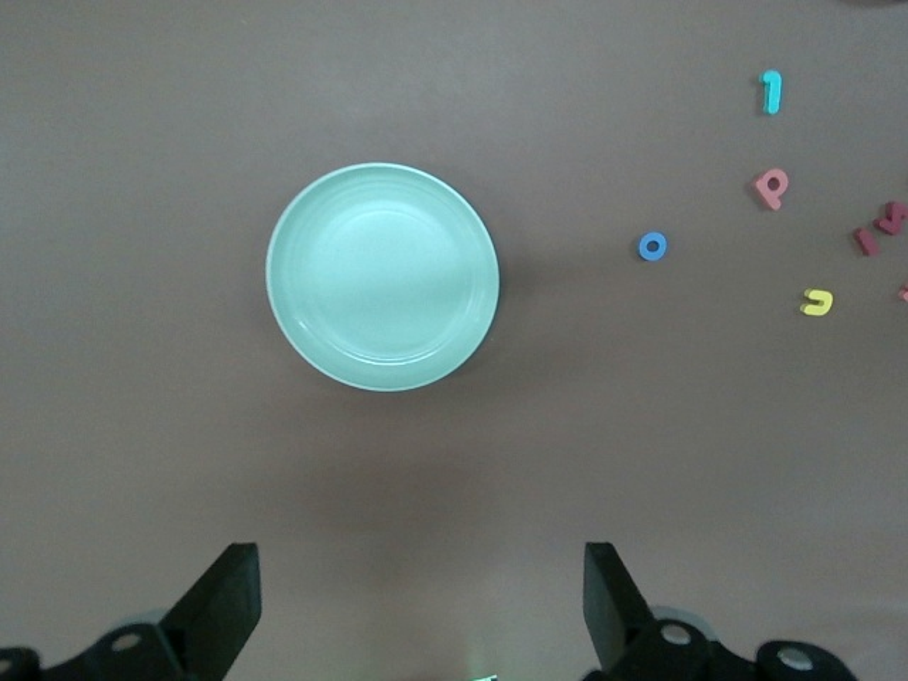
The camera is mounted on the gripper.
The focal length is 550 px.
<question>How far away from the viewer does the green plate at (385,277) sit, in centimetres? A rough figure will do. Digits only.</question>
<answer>49</answer>
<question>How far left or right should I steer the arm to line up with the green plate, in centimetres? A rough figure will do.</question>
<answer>6 to the left</answer>
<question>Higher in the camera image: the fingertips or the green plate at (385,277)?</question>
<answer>the green plate at (385,277)</answer>
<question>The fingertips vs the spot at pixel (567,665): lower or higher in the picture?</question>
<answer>higher</answer>
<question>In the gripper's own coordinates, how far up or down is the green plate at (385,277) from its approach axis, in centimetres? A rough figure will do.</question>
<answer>9 up</answer>
